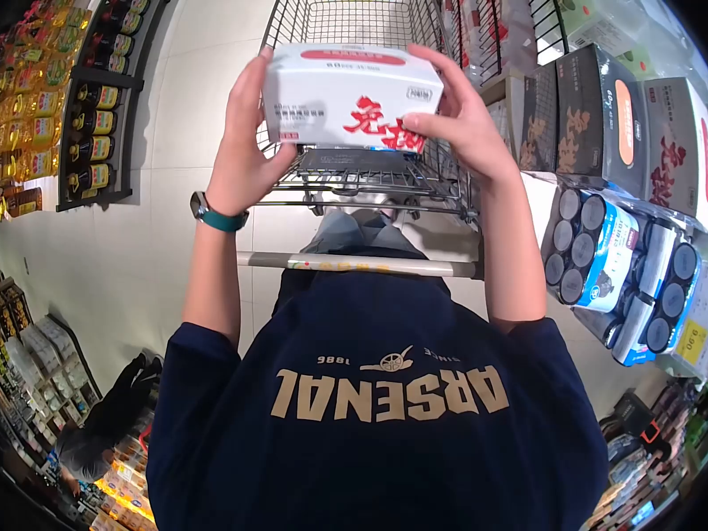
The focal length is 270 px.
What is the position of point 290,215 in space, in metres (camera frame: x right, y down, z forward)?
(-0.317, -0.253, 1.325)

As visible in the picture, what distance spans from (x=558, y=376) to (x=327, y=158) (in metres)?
0.64

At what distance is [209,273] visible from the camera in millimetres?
280

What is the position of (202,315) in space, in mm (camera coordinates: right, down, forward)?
(-186, 62, 295)

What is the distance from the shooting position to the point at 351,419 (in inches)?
7.60

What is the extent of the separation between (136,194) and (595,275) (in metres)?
2.08

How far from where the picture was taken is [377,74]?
0.19m

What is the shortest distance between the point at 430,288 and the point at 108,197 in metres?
1.95

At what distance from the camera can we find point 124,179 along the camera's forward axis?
1.20m

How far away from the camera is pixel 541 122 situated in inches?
10.12

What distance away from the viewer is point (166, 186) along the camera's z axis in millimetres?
1335

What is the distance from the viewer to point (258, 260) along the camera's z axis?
453mm

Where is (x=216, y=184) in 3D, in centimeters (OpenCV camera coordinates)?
(-13.8, -8.3, 24.1)

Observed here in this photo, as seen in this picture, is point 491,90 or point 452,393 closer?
point 452,393

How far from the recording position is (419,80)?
0.632 feet

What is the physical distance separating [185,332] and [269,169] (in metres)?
0.23

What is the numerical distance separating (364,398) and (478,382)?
0.11 m

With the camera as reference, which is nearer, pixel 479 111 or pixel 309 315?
pixel 479 111

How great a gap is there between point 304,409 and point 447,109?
33.6cm

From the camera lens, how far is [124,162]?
1.16 m
